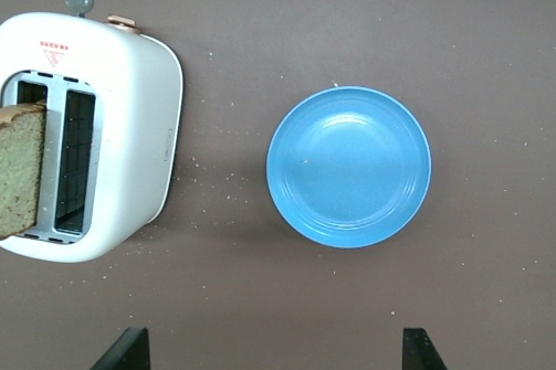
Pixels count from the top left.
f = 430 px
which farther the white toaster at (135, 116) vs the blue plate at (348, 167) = blue plate
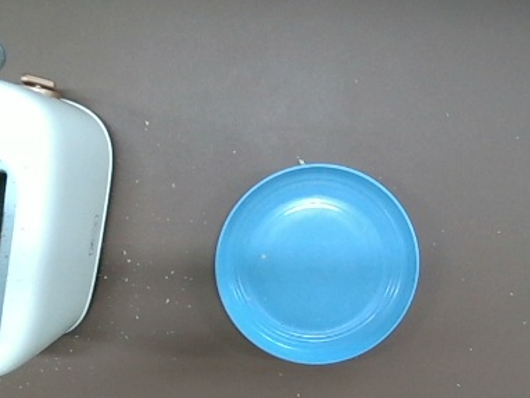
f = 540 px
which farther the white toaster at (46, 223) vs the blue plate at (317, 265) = blue plate
